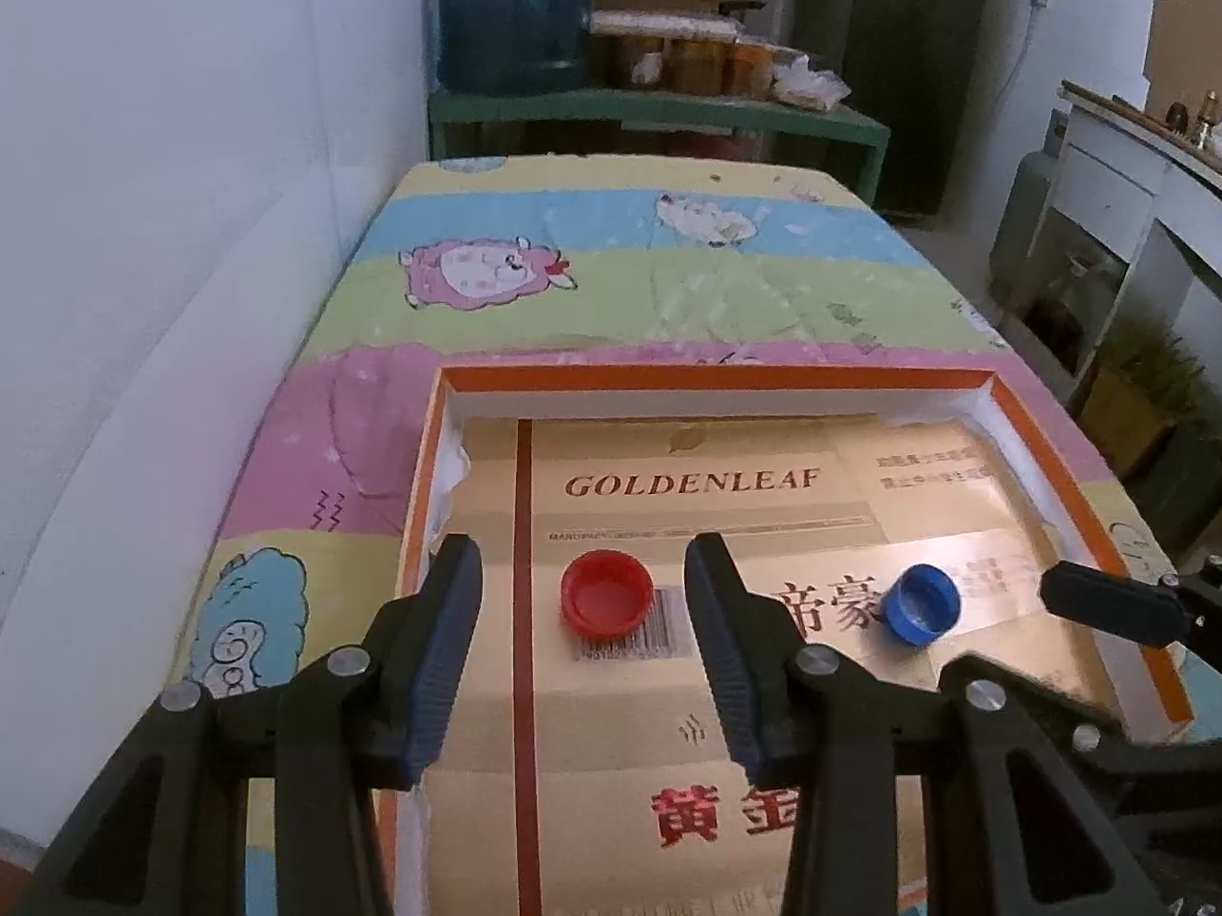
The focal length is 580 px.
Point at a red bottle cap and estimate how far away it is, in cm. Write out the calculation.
Pixel: (605, 594)
Edges: (560, 598), (654, 598)
Size in the image = 654 - 560 = 94 px
Real size ~ 3.1 cm
Distance from the camera = focal length * real size / size in the image = 580 * 3.1 / 94 = 19.1 cm
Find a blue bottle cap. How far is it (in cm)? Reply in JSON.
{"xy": [922, 603], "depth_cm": 18.7}
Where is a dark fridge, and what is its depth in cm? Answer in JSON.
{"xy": [898, 19], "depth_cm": 144.9}
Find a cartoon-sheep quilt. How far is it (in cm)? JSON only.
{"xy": [641, 266], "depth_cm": 40.3}
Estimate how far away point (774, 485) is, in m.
0.245
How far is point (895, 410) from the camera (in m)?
0.280
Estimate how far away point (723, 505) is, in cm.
23.4
